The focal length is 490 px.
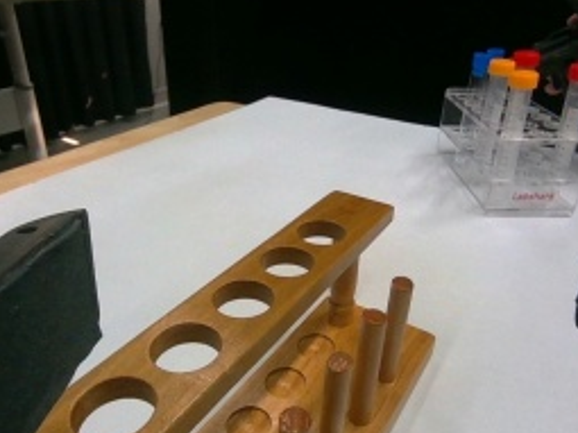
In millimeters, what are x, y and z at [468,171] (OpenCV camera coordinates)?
(185, -47, 506)

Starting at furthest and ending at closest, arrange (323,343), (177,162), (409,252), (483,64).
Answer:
(177,162), (483,64), (409,252), (323,343)

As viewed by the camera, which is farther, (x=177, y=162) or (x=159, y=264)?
(x=177, y=162)

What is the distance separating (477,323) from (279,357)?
0.131 m

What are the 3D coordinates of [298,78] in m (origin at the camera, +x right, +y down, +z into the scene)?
(0.027, -0.409, 1.452)

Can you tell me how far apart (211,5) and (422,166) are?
3.963ft

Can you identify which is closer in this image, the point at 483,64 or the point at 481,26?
the point at 483,64

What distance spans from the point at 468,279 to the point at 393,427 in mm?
144

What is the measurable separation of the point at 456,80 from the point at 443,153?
0.665 meters

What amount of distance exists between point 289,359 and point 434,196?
0.885 ft

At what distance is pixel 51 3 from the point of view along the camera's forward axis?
2166 millimetres

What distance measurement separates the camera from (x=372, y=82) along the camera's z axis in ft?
4.233

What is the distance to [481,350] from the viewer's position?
28.2cm

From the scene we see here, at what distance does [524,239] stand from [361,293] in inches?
6.38

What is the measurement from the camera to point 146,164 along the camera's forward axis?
522 mm

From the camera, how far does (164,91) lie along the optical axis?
2.918m

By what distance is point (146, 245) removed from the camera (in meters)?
0.377

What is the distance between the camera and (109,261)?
1.172 ft

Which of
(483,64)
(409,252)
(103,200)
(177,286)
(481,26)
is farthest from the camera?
(481,26)

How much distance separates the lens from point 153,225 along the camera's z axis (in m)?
0.406

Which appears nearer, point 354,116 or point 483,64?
point 483,64

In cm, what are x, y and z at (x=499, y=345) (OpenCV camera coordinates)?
(12.3, 7.5, 28.6)

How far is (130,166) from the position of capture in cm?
51.7
